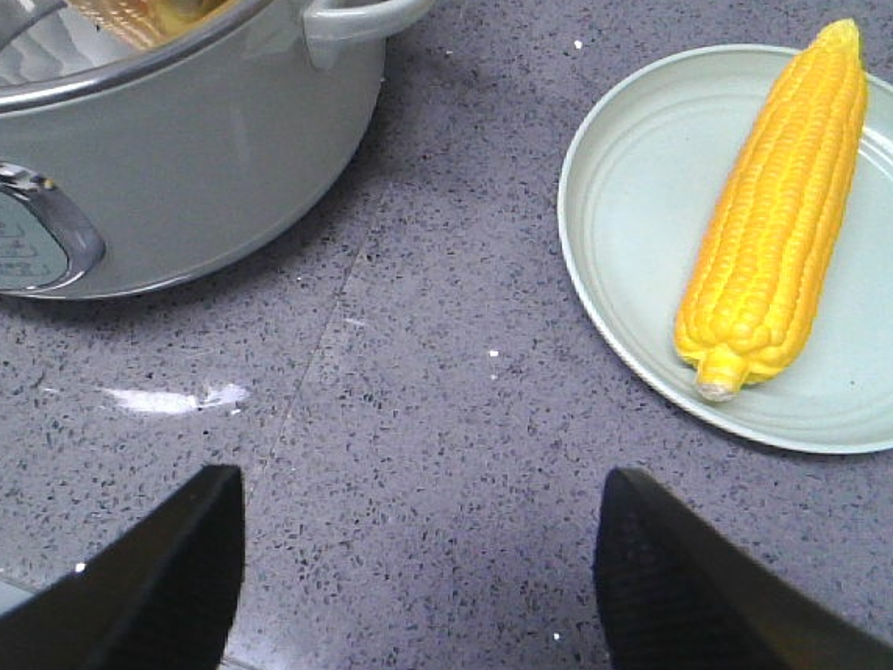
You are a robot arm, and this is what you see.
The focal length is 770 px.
From the tips of the fingers, how far forward along the approach axis is the plate?
A. 0.147m
B. 0.269m
C. 0.494m
B. 0.269m
From the tips of the fingers, how far forward along the approach axis is the pot?
A. 0.142m
B. 0.079m
A. 0.142m
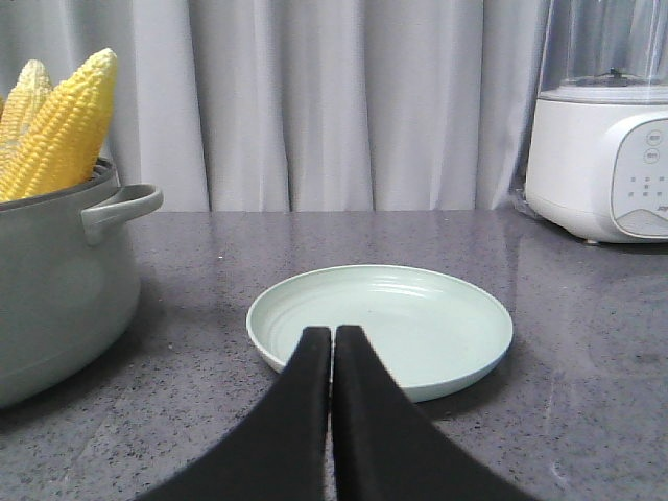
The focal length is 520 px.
From the tips of the fingers, how far forward along the approach axis is the plate?
A. 0.248m
B. 0.429m
A. 0.248m
From the tips of the fingers, how far forward along the approach axis is the cob seen at x=56, y=153?
A. 0.234m
B. 0.110m
A. 0.234m
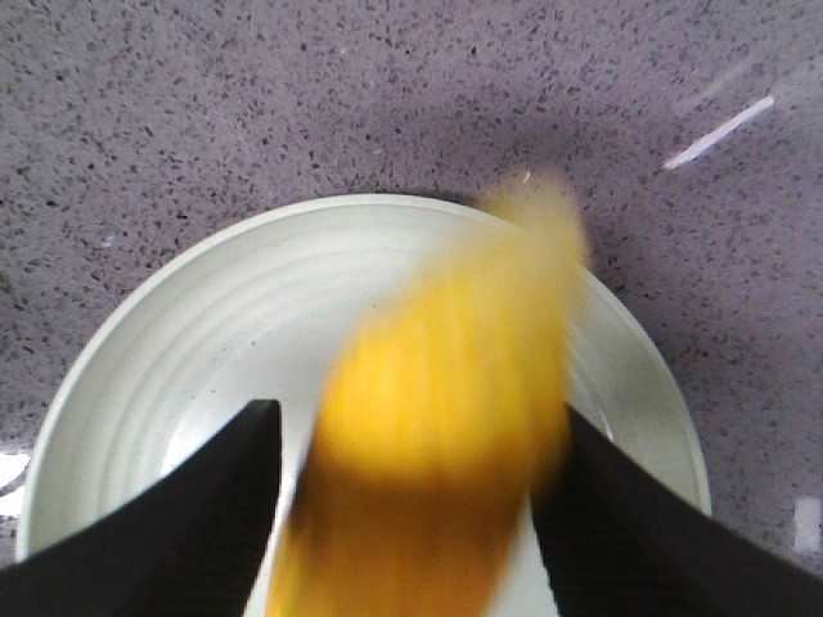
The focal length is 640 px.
From the tips of the fingers, how far forward along the approach axis is the plate?
A. 0.036m
B. 0.084m
C. 0.023m
D. 0.055m
B. 0.084m
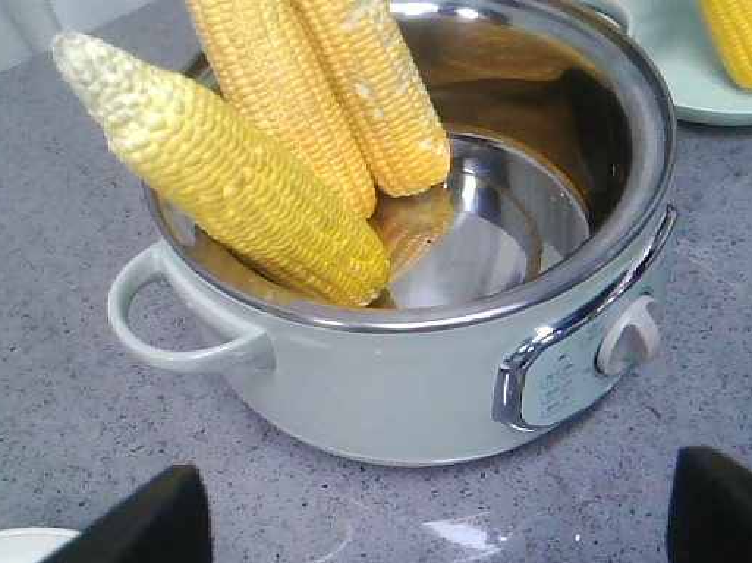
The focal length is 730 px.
From the tips of the fingers, how far forward along the approach axis is the cream plate seen at x=12, y=550?
A. 0.642m
B. 0.173m
C. 0.333m
D. 0.090m
B. 0.173m
